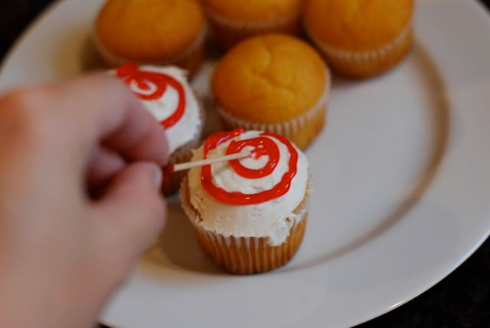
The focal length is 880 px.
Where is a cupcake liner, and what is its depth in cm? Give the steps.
Position in the image: (248, 245)
Endpoints: (197, 239), (300, 244)
Apparent size = √((300 - 197)² + (244 - 239)²) = 103 px
True size ≈ 5.9 cm
Distance from the camera = focal length × true size / apparent size = 880 × 5.9 / 103 = 50.4 cm
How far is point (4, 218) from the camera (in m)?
0.32
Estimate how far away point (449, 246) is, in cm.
49.2
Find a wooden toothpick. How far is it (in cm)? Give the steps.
Position in the image: (204, 162)
Endpoints: (163, 169), (249, 153)
Apparent size = √((249 - 163)² + (169 - 153)²) = 87 px
True size ≈ 4.4 cm
Distance from the camera = focal length × true size / apparent size = 880 × 4.4 / 87 = 44.5 cm
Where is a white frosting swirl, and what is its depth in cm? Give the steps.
Position in the image: (256, 214)
Endpoints: (190, 194), (303, 197)
Apparent size = √((303 - 190)² + (197 - 194)²) = 113 px
True size ≈ 6.2 cm
Distance from the camera = focal length × true size / apparent size = 880 × 6.2 / 113 = 48.3 cm
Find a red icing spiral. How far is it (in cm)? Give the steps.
Position in the image: (247, 172)
Endpoints: (201, 171), (297, 162)
Apparent size = √((297 - 201)² + (171 - 162)²) = 96 px
True size ≈ 5.3 cm
Distance from the camera = focal length × true size / apparent size = 880 × 5.3 / 96 = 48.6 cm
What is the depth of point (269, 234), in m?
0.48
